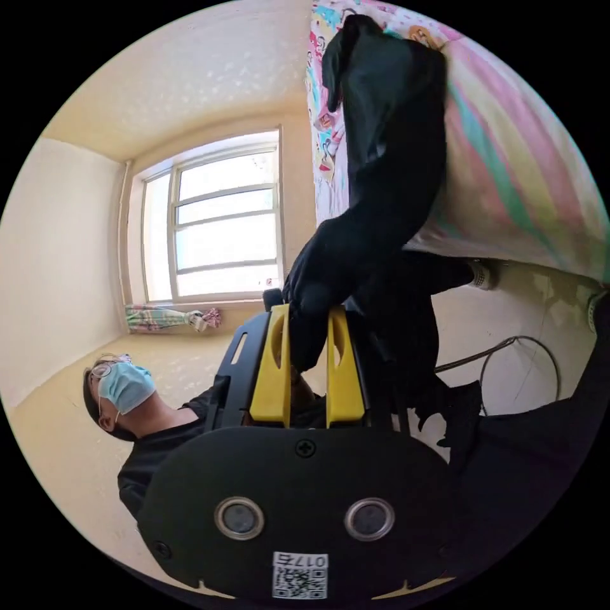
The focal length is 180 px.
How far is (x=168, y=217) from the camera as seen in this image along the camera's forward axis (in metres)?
1.447

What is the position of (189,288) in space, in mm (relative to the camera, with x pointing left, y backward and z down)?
(1262, -1702, -260)

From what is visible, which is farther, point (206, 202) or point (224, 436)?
point (206, 202)

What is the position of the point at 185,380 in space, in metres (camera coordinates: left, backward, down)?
(0.759, -0.943, 0.443)

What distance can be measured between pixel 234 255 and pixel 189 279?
61.0cm

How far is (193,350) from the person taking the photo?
1.312 m

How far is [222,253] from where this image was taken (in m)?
1.599

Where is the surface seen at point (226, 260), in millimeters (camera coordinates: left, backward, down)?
(766, -1617, -510)

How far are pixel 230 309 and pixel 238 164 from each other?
1.470m

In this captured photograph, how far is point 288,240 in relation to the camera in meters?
1.405

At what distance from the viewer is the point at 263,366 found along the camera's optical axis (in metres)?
0.077

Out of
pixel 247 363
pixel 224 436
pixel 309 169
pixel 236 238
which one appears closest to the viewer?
pixel 224 436

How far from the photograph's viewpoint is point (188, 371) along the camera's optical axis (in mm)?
1039

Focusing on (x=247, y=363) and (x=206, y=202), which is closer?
(x=247, y=363)

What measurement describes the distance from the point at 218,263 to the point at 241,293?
40.1cm

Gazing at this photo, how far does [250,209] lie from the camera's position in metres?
1.484

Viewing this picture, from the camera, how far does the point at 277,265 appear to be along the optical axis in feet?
5.284

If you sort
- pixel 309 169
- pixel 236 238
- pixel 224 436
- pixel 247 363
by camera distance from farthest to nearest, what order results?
pixel 236 238
pixel 309 169
pixel 247 363
pixel 224 436

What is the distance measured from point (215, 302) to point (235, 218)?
832mm

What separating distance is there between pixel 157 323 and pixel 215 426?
2119mm

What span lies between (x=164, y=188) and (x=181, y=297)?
1.339 meters

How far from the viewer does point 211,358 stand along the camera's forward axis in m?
1.220
